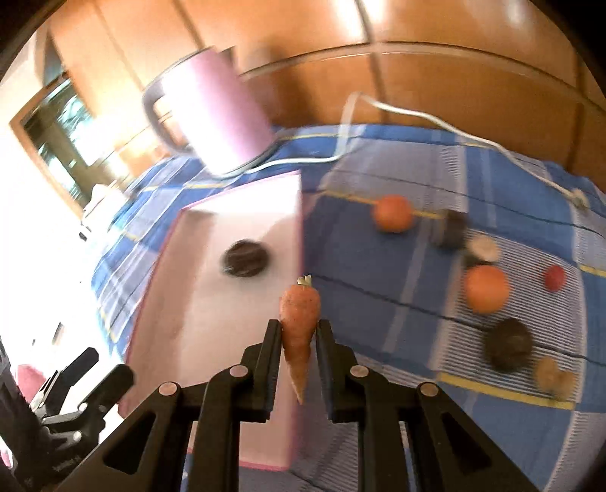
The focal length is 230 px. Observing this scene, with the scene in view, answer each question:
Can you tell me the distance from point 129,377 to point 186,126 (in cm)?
38.6

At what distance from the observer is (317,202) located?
27.0 centimetres

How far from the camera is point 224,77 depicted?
0.870 feet

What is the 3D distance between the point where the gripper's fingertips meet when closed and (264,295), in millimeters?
87

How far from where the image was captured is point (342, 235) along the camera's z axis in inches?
9.14

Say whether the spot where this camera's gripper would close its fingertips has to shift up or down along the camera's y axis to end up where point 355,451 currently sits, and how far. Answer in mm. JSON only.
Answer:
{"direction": "down", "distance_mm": 90}

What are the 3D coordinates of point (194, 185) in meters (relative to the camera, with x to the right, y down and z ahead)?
(-0.219, -0.168, 0.441)

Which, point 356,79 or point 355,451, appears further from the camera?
point 356,79

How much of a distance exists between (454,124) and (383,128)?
13.4cm

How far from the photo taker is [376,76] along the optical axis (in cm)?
28.8

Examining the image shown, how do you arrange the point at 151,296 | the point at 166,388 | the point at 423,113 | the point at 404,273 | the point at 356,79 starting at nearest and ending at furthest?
the point at 166,388, the point at 404,273, the point at 151,296, the point at 423,113, the point at 356,79

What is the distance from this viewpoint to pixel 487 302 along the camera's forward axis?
126mm

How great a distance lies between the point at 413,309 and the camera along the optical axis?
0.17 meters

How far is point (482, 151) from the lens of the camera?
218 mm

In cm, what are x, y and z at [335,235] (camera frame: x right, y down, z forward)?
(3.8, -3.0, 23.4)

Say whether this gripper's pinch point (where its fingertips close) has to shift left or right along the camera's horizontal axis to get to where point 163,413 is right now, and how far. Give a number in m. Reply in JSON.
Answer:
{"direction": "left", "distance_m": 0.042}

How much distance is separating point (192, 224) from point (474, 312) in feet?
1.20

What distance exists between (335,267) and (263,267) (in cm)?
7.0

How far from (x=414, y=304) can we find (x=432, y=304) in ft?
0.05

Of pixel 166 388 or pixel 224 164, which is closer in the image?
pixel 166 388

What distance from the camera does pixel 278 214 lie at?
27.4 cm

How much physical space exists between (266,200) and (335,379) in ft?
0.87

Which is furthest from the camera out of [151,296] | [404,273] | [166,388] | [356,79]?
[356,79]

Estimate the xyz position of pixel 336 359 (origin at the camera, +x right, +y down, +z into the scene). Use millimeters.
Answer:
(15, 37, 85)

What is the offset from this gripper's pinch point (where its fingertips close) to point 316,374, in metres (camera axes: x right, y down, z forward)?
(0.013, 0.045, 0.031)

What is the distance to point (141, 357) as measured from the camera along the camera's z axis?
0.666ft

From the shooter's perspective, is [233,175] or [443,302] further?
[233,175]
